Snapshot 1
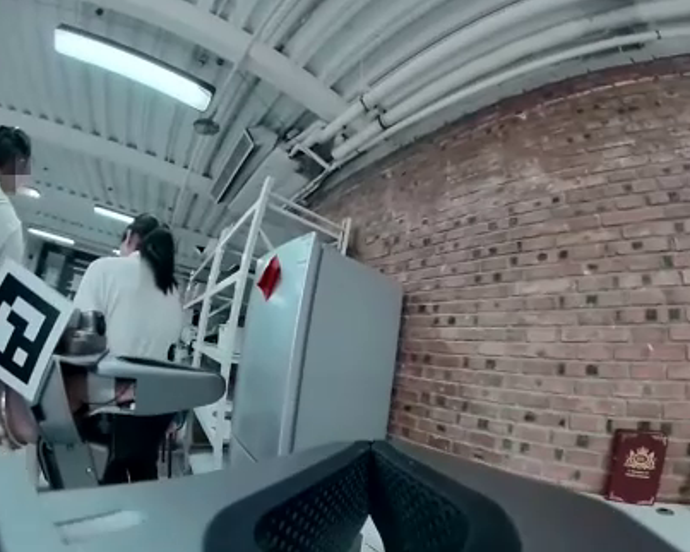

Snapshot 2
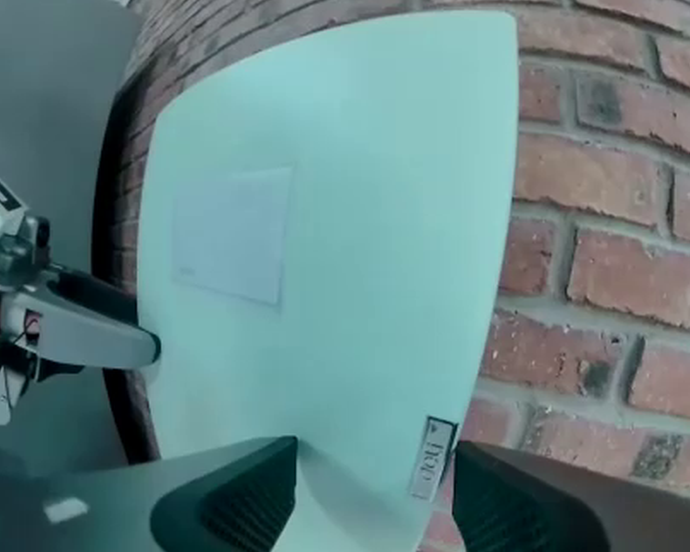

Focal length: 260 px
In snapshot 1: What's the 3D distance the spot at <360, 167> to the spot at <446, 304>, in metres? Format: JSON {"result_m": 1.4}
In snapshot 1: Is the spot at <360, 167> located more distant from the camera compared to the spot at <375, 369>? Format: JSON {"result": true}
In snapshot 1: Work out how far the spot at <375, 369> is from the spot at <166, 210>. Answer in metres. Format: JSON {"result_m": 4.3}
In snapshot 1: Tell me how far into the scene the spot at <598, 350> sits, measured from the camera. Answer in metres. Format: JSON {"result_m": 0.6}
